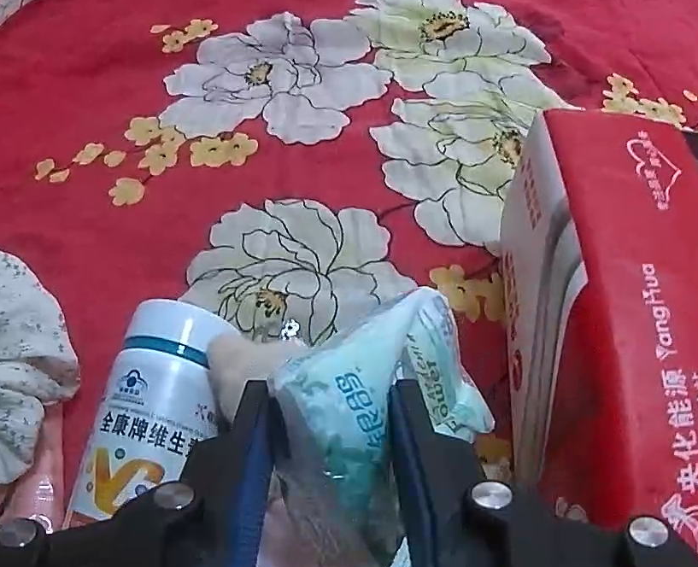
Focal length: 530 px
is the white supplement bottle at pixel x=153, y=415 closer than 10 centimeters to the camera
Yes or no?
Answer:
No
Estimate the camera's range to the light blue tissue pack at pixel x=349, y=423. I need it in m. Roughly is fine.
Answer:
Roughly 0.11 meters
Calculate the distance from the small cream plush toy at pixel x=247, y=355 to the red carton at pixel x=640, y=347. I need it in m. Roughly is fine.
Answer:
Roughly 0.13 meters
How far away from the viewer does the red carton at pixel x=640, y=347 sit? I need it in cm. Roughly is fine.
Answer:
Roughly 13 centimeters
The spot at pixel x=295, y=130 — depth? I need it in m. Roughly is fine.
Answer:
Roughly 0.30 meters
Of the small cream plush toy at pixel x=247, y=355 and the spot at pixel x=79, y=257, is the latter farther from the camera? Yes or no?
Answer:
Yes
